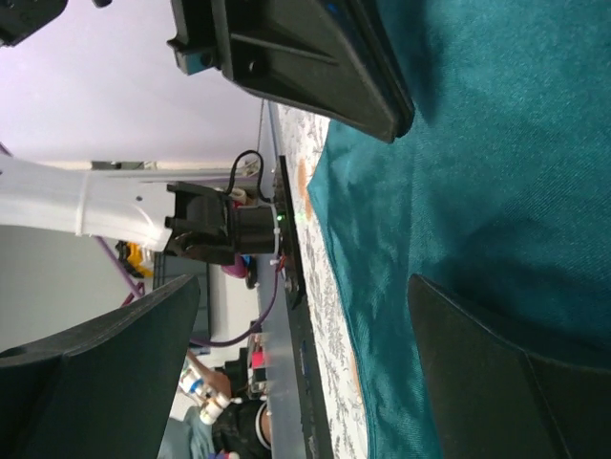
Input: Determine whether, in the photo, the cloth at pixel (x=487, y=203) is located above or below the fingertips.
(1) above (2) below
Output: (1) above
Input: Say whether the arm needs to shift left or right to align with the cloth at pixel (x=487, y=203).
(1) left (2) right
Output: (2) right
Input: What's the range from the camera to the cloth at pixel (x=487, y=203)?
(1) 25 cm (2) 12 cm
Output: (2) 12 cm
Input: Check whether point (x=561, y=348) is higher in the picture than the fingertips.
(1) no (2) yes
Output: (1) no
